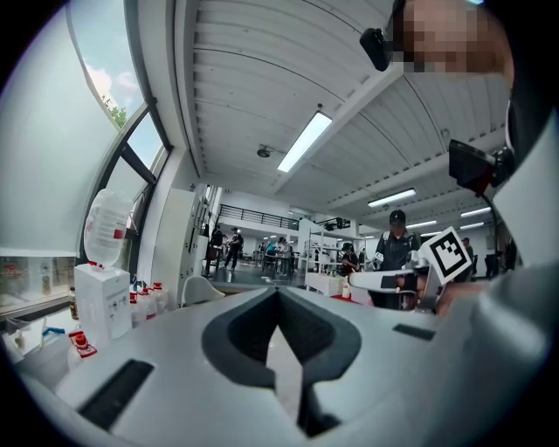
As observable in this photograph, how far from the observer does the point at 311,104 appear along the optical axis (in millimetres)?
1231

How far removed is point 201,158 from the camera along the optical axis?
2.303m

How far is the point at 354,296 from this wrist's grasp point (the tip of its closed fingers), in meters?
1.273

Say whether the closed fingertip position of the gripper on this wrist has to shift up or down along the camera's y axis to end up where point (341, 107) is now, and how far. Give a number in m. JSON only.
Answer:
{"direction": "up", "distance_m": 1.437}

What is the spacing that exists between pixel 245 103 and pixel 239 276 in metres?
3.950

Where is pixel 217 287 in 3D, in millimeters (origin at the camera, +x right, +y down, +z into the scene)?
(-1297, 1361, 2533)

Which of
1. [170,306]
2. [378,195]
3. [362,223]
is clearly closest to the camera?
[170,306]

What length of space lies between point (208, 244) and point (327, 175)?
10.755 feet

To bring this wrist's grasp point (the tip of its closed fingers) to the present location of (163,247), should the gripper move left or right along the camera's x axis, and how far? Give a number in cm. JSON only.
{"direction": "left", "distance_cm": 156.0}

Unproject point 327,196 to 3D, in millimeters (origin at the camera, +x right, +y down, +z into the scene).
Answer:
(1411, -802, 3654)

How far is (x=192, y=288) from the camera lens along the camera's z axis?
3.600 ft

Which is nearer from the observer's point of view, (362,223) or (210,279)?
(210,279)

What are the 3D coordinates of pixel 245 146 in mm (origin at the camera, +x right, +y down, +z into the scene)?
(-565, -1363, 2064)

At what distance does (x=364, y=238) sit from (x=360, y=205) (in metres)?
1.099

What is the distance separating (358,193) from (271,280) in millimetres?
3409

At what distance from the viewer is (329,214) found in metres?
4.098

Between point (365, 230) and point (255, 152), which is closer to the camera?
point (255, 152)

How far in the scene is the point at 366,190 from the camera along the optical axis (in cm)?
286.3

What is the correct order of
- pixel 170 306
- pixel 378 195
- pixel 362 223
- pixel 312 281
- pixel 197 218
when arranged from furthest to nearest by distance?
pixel 362 223, pixel 378 195, pixel 312 281, pixel 197 218, pixel 170 306

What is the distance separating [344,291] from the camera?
1.106m

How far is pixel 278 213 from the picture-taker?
5166 millimetres

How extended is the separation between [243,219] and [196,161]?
2.853 metres

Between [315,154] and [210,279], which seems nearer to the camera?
[315,154]

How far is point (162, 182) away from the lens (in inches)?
60.49

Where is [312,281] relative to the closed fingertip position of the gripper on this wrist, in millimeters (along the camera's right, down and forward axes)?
(718, 1176, 2545)

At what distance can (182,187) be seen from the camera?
1983mm

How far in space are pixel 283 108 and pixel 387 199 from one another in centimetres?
294.9
